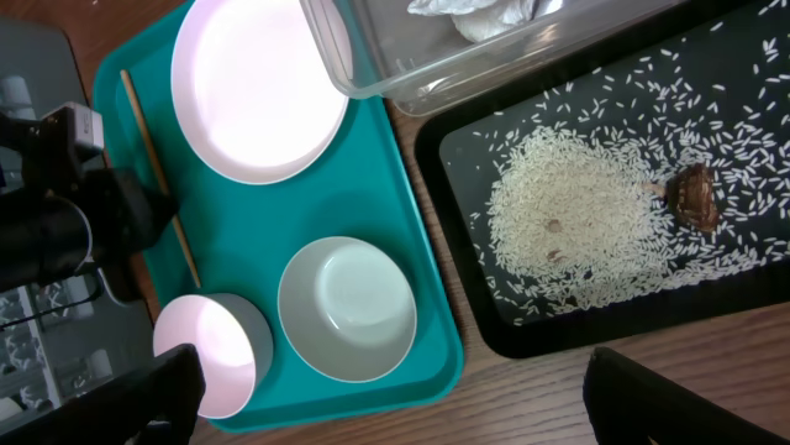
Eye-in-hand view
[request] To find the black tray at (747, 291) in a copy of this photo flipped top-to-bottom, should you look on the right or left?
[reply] Right.
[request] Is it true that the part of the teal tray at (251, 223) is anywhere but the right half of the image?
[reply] Yes.
